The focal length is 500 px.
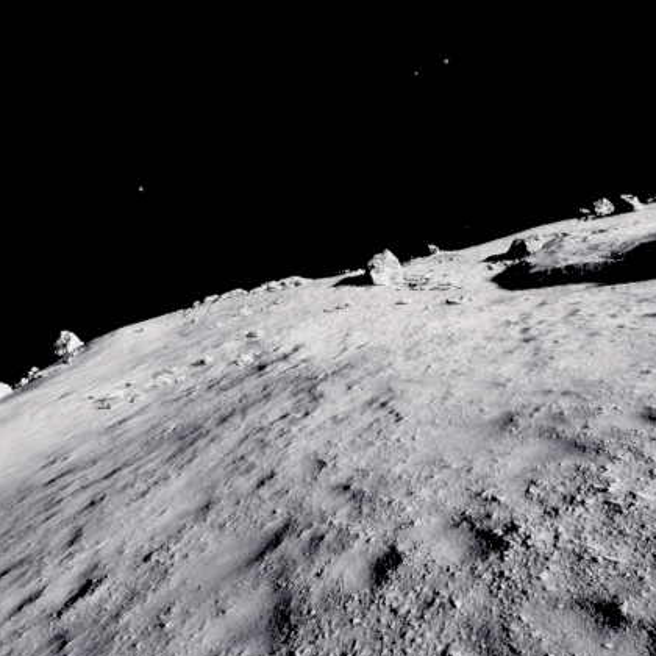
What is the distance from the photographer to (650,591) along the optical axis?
378 centimetres

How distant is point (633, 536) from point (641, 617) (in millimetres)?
1067

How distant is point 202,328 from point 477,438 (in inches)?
1536

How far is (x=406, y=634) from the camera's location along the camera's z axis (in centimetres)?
410

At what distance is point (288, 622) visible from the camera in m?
4.73

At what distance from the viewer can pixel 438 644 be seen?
12.8 feet

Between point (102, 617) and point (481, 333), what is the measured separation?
50.1 ft

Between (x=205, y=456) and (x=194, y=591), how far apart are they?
5.68 m

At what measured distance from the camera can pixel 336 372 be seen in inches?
663

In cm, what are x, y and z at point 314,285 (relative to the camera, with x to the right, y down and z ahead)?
(-169, -433, 5166)

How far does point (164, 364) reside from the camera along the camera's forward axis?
3147cm

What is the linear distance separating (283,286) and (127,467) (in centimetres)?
4179

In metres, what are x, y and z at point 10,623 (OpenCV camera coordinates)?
(-4.57, 4.26, 6.67)

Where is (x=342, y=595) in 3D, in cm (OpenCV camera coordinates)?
(11, 260, 488)

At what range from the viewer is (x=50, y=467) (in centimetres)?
1586

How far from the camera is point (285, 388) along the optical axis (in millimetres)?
16664

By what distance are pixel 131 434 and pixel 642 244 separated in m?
31.8

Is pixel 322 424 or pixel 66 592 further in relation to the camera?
pixel 322 424

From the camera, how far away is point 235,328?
130 feet

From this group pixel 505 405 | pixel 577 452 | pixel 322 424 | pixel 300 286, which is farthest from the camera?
pixel 300 286

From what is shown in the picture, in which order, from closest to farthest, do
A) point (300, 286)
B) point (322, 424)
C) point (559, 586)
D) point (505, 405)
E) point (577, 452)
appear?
point (559, 586)
point (577, 452)
point (505, 405)
point (322, 424)
point (300, 286)

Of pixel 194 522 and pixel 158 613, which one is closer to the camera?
pixel 158 613

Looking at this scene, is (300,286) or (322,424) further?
(300,286)
